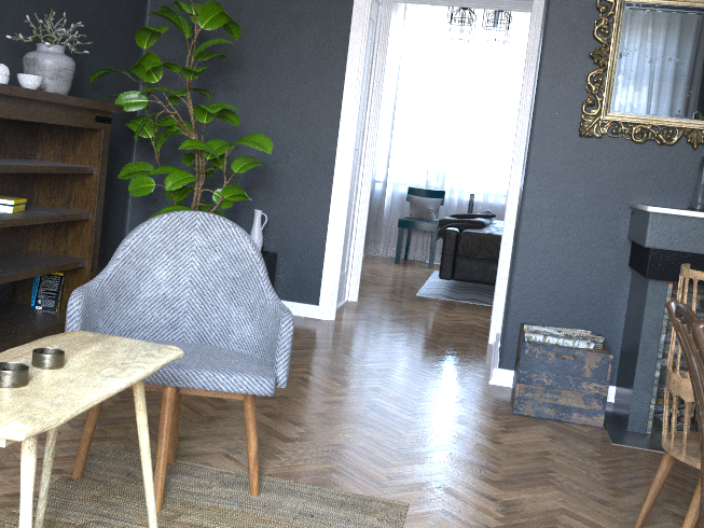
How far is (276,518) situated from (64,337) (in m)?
0.88

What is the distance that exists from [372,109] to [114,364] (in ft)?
16.6

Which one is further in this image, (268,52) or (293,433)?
(268,52)

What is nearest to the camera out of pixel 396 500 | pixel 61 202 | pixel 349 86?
pixel 396 500

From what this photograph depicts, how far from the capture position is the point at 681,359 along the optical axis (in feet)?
15.2

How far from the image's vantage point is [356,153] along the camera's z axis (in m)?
6.62

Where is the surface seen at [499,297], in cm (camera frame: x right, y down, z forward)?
(89, 20, 589)

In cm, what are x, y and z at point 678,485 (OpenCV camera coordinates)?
(117, 79, 352)

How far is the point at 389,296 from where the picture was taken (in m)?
7.46

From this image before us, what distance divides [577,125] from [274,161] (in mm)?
2117

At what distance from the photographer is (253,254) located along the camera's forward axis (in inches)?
115

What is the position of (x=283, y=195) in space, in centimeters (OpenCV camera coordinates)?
(-44, -44, 608)

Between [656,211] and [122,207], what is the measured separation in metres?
3.48

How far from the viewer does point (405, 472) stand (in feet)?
10.7

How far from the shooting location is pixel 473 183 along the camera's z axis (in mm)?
10815

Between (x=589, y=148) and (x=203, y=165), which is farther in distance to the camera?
(x=203, y=165)

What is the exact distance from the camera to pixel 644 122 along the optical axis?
4572 mm

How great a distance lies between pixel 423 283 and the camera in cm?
854

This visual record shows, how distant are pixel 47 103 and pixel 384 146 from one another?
21.9 feet

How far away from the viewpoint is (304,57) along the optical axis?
5.98 m

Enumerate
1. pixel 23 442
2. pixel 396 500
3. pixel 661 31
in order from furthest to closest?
1. pixel 661 31
2. pixel 396 500
3. pixel 23 442

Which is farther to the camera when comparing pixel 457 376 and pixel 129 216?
pixel 129 216

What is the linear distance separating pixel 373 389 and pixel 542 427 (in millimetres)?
769
